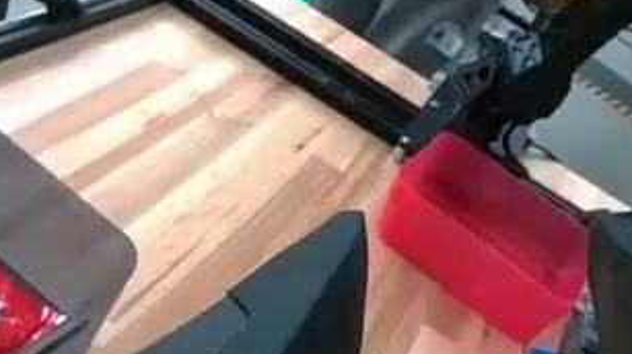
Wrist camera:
What depth does the camera see the point at (132, 101) at? (in centimetres) Number only. -> 61.4
Which of these two is further from the camera: the point at (23, 274), the point at (443, 87)? -> point at (443, 87)
From where the camera is, is the point at (1, 85) the more distant one compared to the point at (184, 40)? Write 1 for yes and 0 for no. -> 0
